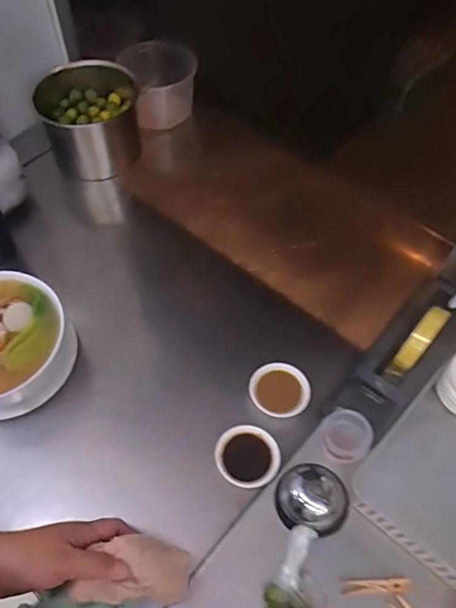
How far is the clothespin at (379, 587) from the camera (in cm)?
49.1
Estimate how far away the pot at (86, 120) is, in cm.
81.6
